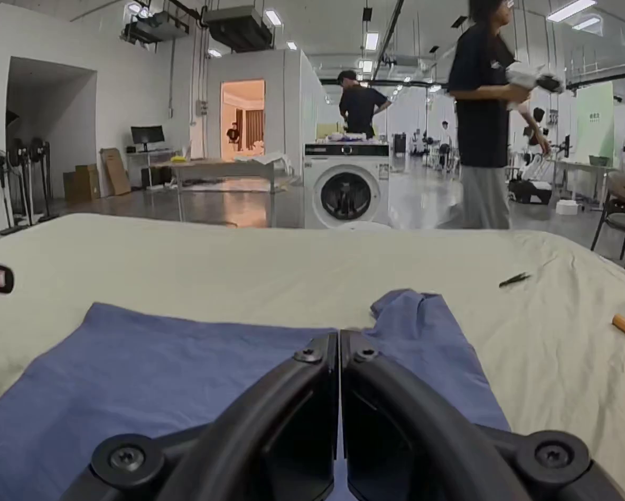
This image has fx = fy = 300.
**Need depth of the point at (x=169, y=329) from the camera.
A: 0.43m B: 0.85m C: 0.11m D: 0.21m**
A

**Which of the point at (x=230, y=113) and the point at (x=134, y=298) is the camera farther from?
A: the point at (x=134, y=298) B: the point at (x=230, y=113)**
B

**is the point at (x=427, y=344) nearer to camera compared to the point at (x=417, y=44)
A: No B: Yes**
B

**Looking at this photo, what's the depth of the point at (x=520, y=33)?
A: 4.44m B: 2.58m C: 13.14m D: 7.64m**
A

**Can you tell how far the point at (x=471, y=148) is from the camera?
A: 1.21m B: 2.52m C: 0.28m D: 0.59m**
A

